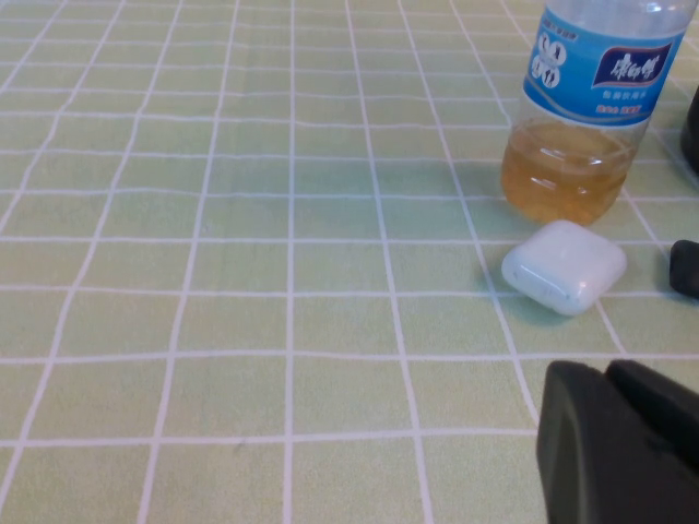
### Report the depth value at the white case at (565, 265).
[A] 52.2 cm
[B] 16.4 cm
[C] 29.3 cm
C

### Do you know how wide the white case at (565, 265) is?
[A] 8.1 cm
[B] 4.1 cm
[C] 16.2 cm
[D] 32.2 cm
B

